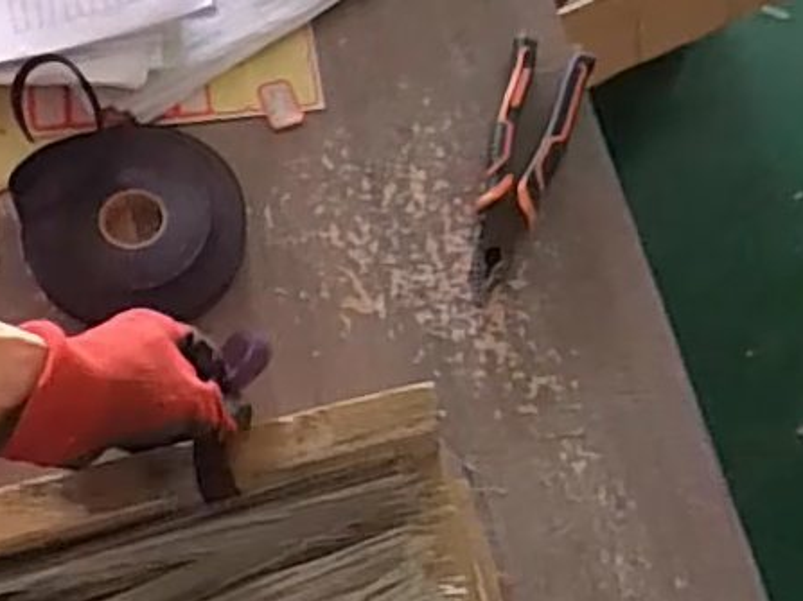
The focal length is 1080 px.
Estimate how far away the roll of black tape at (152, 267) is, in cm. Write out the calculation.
Opposite edges: (13, 203), (246, 205)
Actual span: about 14.9 cm
Apparent span = sqrt((246 - 13)^2 + (205 - 203)^2) = 233 px
Distance from the camera = focal length * actual span / apparent span = 1080 * 14.9 / 233 = 69.1 cm
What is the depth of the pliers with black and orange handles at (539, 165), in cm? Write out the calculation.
Opposite edges: (536, 42), (472, 281)
Actual span: about 16.3 cm
Apparent span = sqrt((536 - 472)^2 + (281 - 42)^2) = 247 px
Distance from the camera = focal length * actual span / apparent span = 1080 * 16.3 / 247 = 71.3 cm
